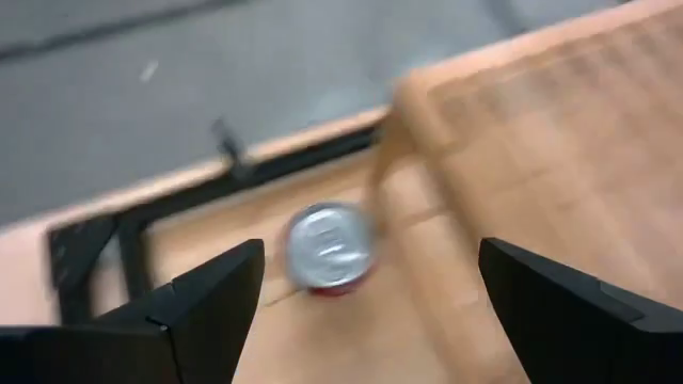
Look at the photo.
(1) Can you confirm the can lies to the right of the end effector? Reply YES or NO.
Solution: NO
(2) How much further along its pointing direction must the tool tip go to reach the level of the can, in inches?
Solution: 3.7 inches
